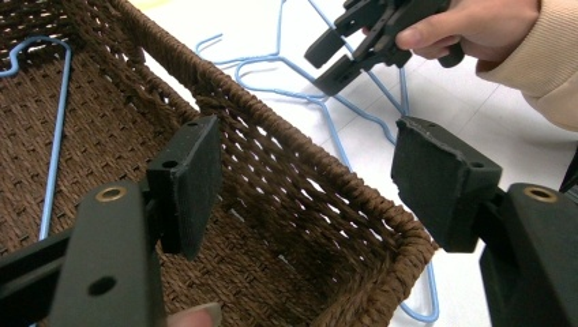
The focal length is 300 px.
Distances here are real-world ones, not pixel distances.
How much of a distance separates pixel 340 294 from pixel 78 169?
224mm

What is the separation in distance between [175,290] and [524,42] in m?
0.331

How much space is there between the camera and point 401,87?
1.188 ft

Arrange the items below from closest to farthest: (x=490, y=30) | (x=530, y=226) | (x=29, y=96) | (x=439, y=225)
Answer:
(x=530, y=226) < (x=439, y=225) < (x=490, y=30) < (x=29, y=96)

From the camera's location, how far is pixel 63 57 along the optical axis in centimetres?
30.7

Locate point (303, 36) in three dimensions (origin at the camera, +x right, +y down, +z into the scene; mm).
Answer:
(19, -172, 398)

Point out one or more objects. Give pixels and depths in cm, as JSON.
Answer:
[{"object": "basket", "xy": [293, 177], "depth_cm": 15.6}]

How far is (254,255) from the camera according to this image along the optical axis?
21.8cm

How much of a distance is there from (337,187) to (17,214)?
0.233 metres

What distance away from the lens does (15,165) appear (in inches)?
9.18

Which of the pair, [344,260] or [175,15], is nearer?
[344,260]

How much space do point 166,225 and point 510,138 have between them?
389mm

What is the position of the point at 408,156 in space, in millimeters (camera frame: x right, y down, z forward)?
(42, -3, 104)

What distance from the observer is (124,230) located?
2.44 inches

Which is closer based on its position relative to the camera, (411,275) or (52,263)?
(52,263)

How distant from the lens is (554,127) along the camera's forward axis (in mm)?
359

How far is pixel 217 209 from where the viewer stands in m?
0.235

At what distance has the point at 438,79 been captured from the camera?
0.383 m
